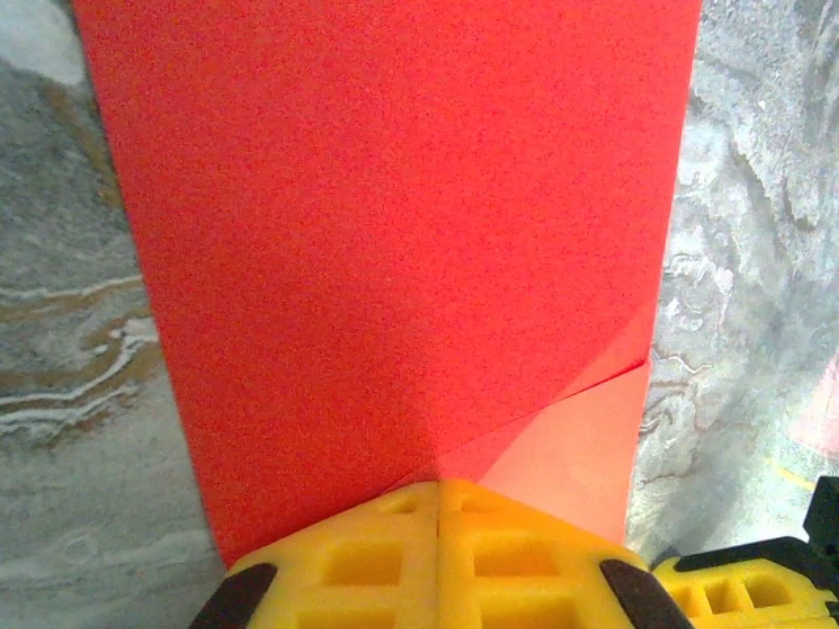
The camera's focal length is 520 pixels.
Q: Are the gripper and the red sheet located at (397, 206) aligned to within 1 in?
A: No.
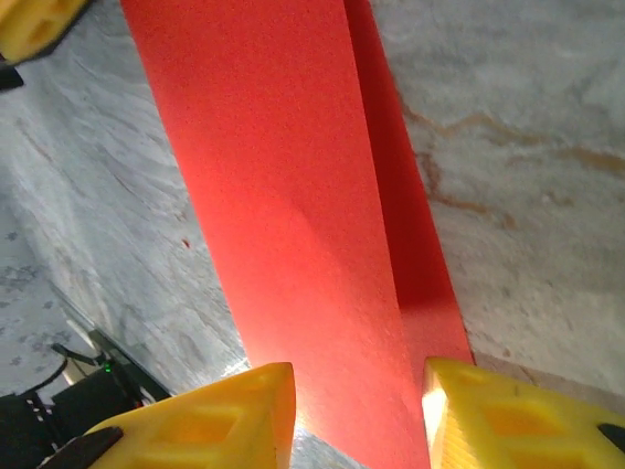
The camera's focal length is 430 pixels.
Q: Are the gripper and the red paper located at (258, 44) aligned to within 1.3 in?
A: No.
